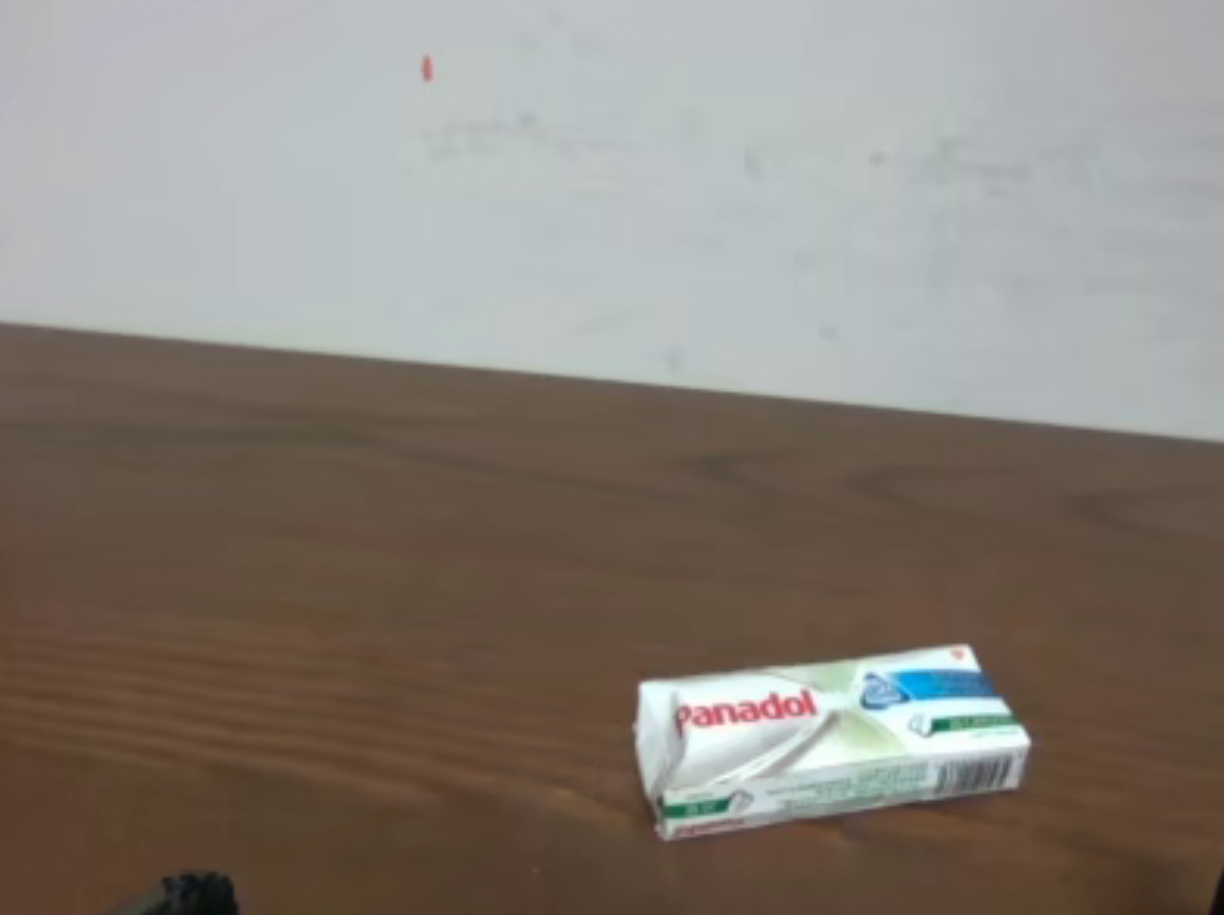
* **the white Panadol box observed depth:** 0.32 meters
* **the white Panadol box width:** 0.05 meters
* **the white Panadol box real-world length:** 0.12 meters
